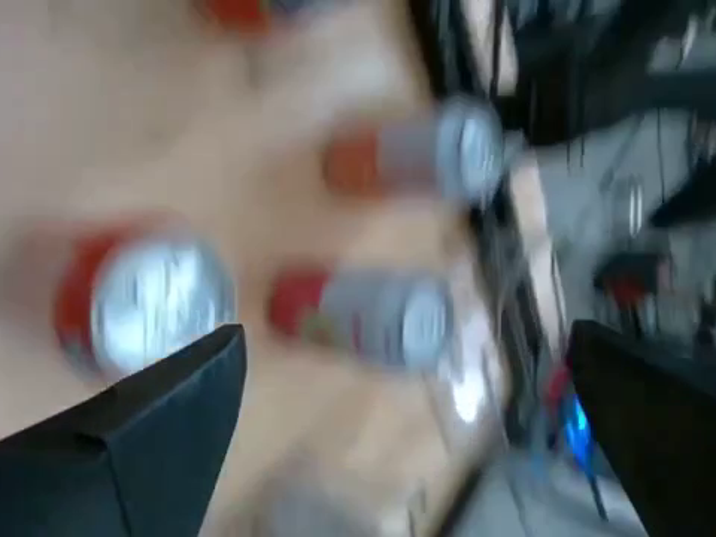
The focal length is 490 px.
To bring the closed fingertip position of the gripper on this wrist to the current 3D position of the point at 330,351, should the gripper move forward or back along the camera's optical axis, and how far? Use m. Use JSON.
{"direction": "forward", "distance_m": 0.207}

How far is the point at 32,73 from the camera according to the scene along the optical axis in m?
0.23

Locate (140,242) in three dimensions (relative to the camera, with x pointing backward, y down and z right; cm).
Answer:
(-16.5, -0.9, -7.5)

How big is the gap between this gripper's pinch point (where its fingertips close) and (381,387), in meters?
0.35

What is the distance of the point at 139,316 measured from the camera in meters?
0.16

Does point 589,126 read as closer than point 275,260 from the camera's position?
No

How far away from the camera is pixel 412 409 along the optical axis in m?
0.48

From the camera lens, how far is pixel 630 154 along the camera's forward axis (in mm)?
3360

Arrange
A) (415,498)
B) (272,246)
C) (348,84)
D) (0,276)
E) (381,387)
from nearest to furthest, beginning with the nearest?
(0,276) → (272,246) → (348,84) → (381,387) → (415,498)

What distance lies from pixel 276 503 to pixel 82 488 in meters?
0.34

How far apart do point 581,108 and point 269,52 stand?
0.838ft

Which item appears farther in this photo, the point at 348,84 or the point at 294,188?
the point at 348,84

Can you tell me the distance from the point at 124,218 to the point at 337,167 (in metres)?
0.16

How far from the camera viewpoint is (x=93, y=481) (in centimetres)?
5.5

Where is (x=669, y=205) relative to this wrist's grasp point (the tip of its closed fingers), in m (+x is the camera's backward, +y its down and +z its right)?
(-0.107, -0.046, 0.130)

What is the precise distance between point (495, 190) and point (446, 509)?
36.1 cm

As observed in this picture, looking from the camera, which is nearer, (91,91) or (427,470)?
(91,91)

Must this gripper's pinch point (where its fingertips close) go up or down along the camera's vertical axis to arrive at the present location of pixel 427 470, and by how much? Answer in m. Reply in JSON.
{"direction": "down", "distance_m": 0.194}

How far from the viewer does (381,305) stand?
28.1cm

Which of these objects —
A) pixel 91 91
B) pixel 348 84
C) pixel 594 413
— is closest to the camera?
pixel 594 413

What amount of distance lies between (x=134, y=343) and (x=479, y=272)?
45.8 centimetres

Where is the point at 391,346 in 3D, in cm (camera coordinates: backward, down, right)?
(-27.6, 4.4, 1.9)

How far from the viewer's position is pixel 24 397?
0.24m

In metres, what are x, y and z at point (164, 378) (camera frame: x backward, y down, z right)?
(-0.077, 0.018, -0.031)

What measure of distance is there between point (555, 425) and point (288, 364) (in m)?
0.44

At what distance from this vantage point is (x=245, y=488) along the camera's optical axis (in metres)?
0.34

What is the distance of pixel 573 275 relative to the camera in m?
2.75
